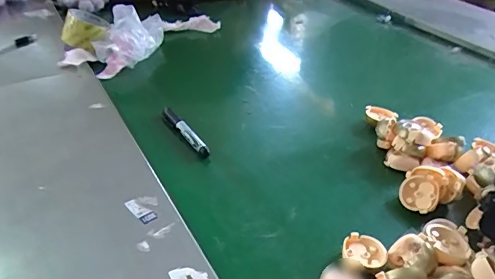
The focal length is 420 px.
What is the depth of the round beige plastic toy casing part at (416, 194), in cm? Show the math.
Edge pixels: (398, 194), (439, 194)
Physical span parallel to the image plane ~ 5.4 cm
Apparent span = 439 - 398 = 41 px
Distance = focal length * physical span / apparent span = 420 * 5.4 / 41 = 55.3 cm
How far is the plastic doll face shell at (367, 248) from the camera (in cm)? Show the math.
Edge pixels: (343, 241), (387, 260)
Physical span parallel to the image plane ~ 5.4 cm
Apparent span = sqrt((387 - 343)**2 + (260 - 241)**2) = 48 px
Distance = focal length * physical span / apparent span = 420 * 5.4 / 48 = 47.2 cm
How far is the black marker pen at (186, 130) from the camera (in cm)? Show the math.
Edge pixels: (164, 108), (208, 156)
Physical span parallel to the image plane ~ 10.1 cm
Apparent span = sqrt((208 - 164)**2 + (156 - 108)**2) = 65 px
Distance = focal length * physical span / apparent span = 420 * 10.1 / 65 = 65.3 cm
